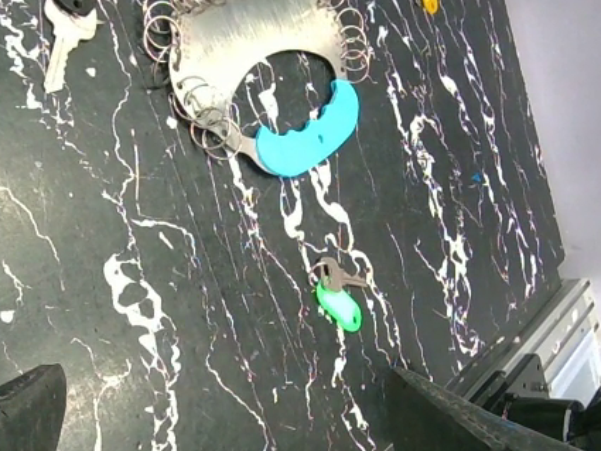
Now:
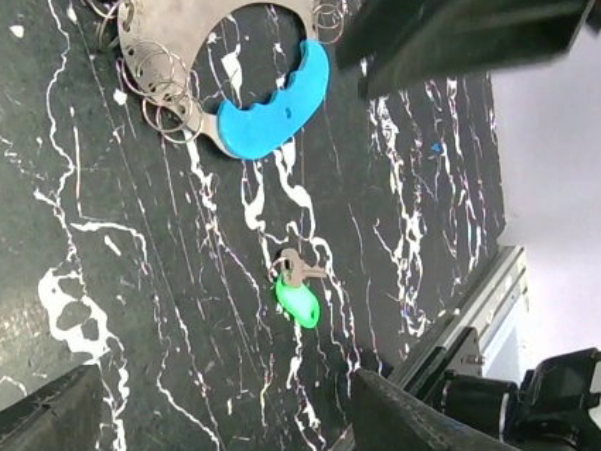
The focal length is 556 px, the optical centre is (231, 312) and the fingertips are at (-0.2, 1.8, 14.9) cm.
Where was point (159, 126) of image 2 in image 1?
[204, 145]
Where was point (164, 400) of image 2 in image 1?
[213, 380]
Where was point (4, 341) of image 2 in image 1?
[76, 309]
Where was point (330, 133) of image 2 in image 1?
[364, 159]
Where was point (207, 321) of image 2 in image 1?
[251, 314]
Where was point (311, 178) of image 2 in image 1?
[348, 198]
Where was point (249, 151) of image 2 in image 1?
[285, 169]
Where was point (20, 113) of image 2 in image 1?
[92, 132]
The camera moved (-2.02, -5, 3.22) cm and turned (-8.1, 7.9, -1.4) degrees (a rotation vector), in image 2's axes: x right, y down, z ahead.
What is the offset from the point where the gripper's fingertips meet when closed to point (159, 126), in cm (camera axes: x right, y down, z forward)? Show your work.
Same point in image 1: (204, 145)
Lens distortion: small
With the camera's turn undone = (204, 145) rotated by (8.1, -7.9, 1.4) degrees = (128, 49)
Disparity in y = 49 - 126 = -77 px
Pixels from centre = 49 - 312 = -263 px
Depth = (focal length * move down - pixels from centre * move ahead) / disparity = (556 * (-5) - (-263) * 3.22) / (-77) = (-2780 - (-846.86)) / (-77) = -1933.14 / (-77) = 25.1 cm
Right of the camera = (x - centre x) * depth / focal length = (159 - 231) * 25.1 / 556 = -3.3 cm
Down from the camera = (y - centre y) * depth / focal length = (126 - 312) * 25.1 / 556 = -8.4 cm
From the fingertips = (right, down, depth) - fingertips = (-3.3, -8.4, 25.1) - (-0.2, 1.8, 14.9) = (-3.1, -10.2, 10.2) cm
Between the fingers? no
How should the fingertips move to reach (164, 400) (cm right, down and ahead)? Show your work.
Same point in image 1: (213, 380)
Lens distortion: small
With the camera's turn undone = (213, 380) rotated by (8.1, -7.9, 1.4) degrees = (135, 300)
Disparity in y = 300 - 400 = -100 px
Pixels from centre = 300 - 312 = -12 px
Depth = (focal length * move down - pixels from centre * move ahead) / disparity = (556 * (-5) - (-12) * 3.22) / (-100) = (-2780 - (-38.64)) / (-100) = -2741.36 / (-100) = 27.4 cm
Right of the camera = (x - centre x) * depth / focal length = (164 - 231) * 27.4 / 556 = -3.3 cm
Down from the camera = (y - centre y) * depth / focal length = (400 - 312) * 27.4 / 556 = 4.3 cm
From the fingertips = (right, down, depth) - fingertips = (-3.3, 4.3, 27.4) - (-0.2, 1.8, 14.9) = (-3.1, 2.5, 12.5) cm
Between the fingers? no
